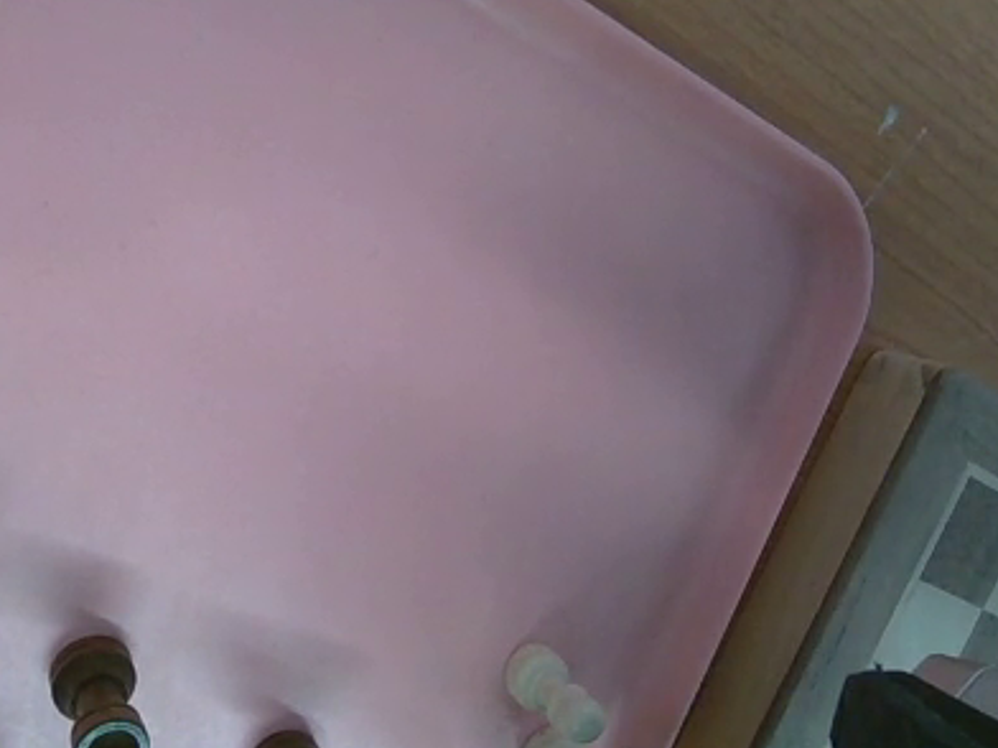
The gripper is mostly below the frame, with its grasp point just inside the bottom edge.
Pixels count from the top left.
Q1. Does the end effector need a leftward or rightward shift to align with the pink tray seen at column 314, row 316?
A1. Hmm, left.

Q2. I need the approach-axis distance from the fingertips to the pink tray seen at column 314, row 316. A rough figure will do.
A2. Around 5 inches to go.

